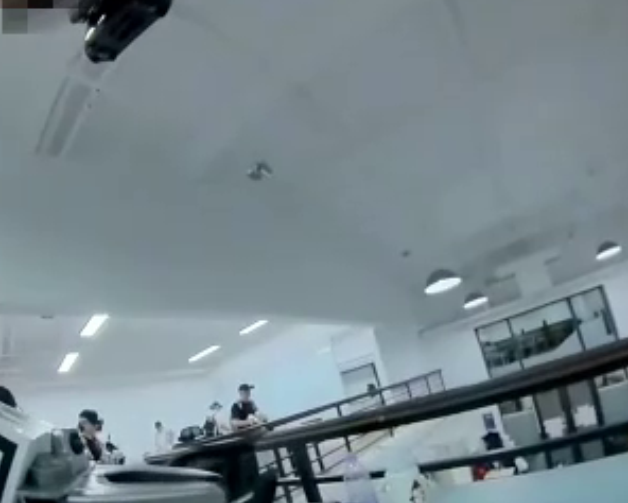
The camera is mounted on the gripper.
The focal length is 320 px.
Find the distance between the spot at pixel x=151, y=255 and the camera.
9.5 ft
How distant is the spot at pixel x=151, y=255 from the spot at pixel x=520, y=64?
13.1 ft
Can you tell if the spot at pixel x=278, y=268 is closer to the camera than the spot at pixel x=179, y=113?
no
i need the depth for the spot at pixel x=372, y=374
18.1 ft
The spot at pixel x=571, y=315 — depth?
17.3 ft
